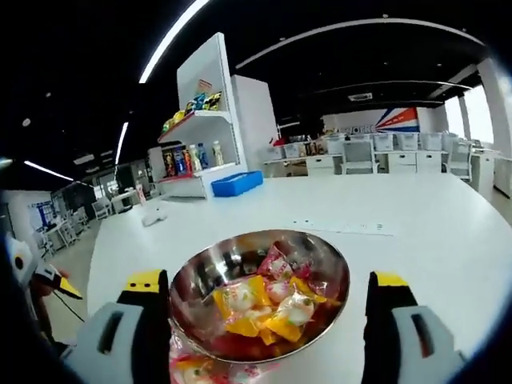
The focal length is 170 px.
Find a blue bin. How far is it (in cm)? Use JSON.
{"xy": [238, 183], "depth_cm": 90.0}
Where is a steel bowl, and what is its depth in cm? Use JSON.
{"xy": [192, 276], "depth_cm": 19.0}
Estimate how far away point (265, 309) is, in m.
0.153
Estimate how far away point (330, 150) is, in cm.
209.6
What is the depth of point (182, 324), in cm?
11.6
